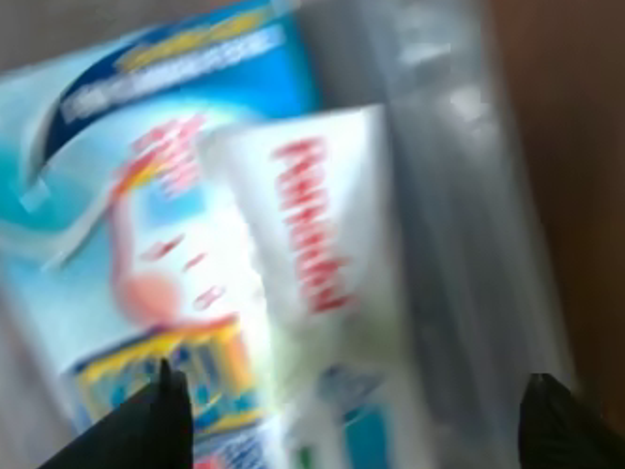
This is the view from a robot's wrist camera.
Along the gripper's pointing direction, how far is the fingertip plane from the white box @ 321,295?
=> Around 7.8 centimeters.
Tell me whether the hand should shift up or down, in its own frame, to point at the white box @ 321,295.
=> Down.
